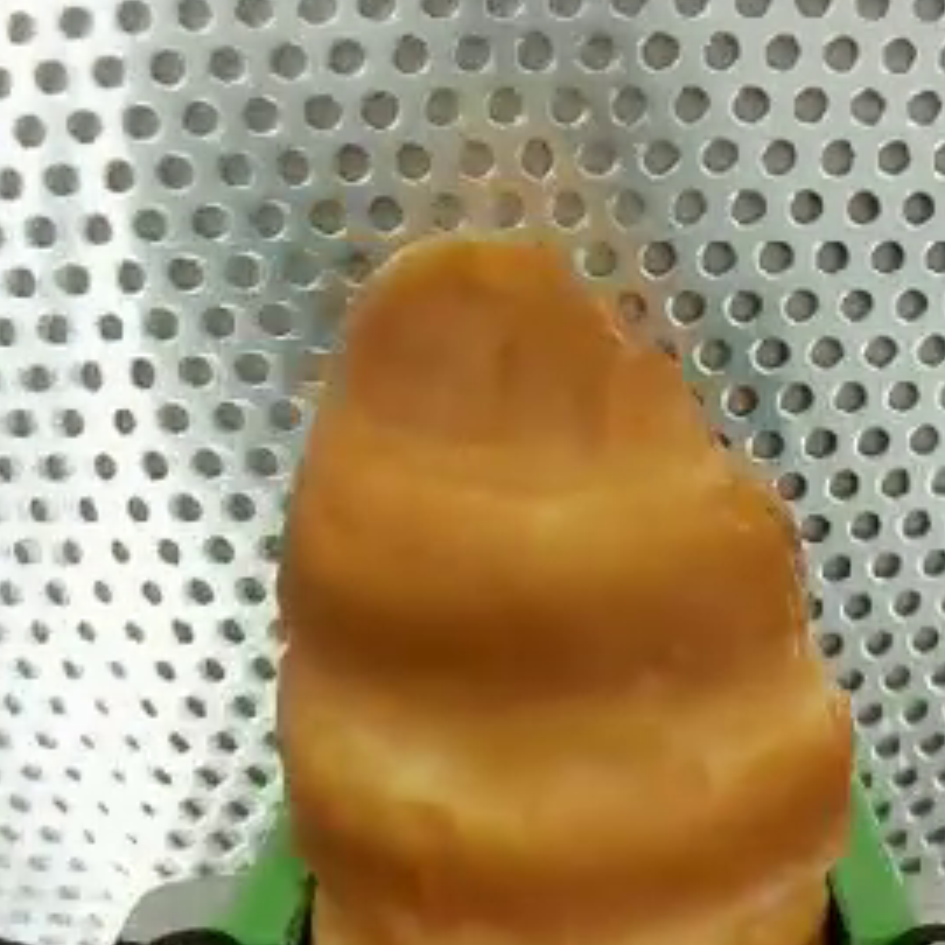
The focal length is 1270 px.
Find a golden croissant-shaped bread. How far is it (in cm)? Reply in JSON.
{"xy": [565, 733], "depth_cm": 9.9}
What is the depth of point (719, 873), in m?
0.099
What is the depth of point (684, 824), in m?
0.098
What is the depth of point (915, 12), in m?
0.160
